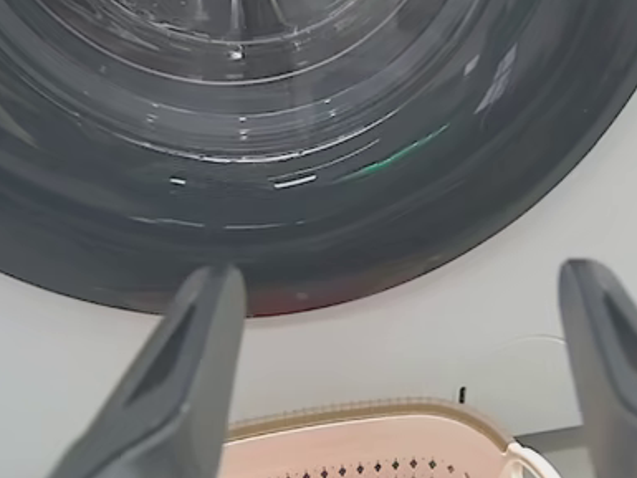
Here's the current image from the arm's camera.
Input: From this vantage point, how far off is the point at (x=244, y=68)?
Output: About 450 millimeters from the camera.
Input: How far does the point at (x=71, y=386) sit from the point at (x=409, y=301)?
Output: 213 millimeters
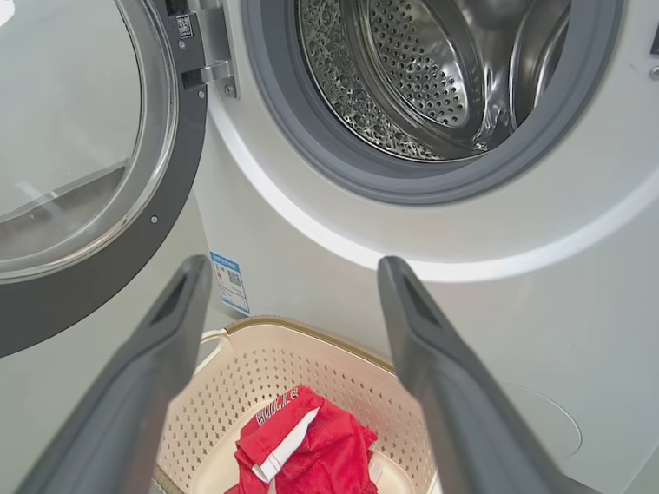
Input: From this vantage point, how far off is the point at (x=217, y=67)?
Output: About 423 millimeters from the camera.
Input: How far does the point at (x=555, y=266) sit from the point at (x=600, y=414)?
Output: 153 millimeters
